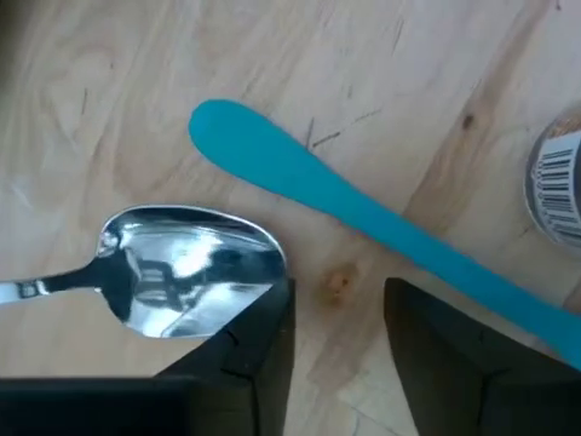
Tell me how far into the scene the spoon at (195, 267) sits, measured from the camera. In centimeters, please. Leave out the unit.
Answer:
11.5
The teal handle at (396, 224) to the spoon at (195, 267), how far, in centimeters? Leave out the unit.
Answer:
5.9
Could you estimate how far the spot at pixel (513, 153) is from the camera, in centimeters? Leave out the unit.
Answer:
9.5
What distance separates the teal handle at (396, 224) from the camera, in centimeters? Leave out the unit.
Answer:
10.2
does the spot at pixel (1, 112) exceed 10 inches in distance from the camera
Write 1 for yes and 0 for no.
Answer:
0
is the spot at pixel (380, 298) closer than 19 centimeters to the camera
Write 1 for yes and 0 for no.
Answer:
1
